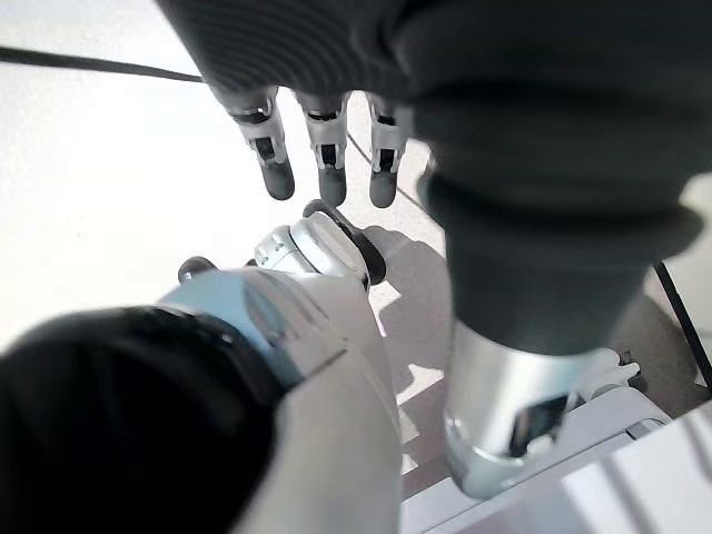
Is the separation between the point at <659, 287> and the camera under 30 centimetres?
No.
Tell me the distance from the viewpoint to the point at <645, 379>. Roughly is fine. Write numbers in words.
Sixty-five centimetres.
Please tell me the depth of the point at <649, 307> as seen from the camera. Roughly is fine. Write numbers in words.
Sixty-four centimetres.
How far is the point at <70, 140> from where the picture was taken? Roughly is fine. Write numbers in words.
Sixty-four centimetres.
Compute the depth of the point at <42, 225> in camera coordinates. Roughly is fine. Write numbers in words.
Sixty-eight centimetres.
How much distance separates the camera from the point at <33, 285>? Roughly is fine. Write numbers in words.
Seventy-one centimetres.
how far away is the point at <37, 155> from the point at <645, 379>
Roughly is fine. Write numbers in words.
One hundred twenty-two centimetres.
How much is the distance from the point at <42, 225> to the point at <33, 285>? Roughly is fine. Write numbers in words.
Thirteen centimetres.
